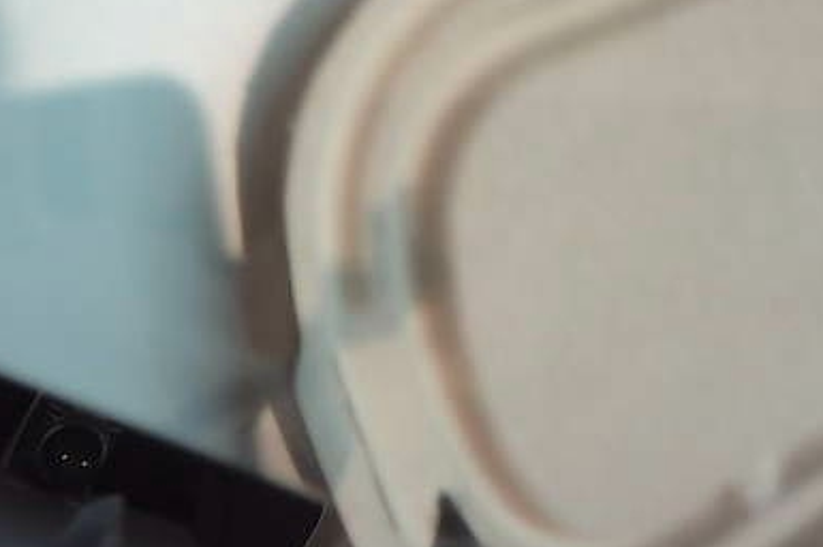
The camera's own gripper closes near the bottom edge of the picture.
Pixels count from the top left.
Where is the lid at (697,251) left-right relative to the gripper fingers, and how far?
a. 0.06 metres to the right
b. 0.06 metres to the left
Answer: a
Along the viewing direction, how far away is the lid at (697,251)?
a. 0.10 metres
b. 0.16 metres
Answer: b
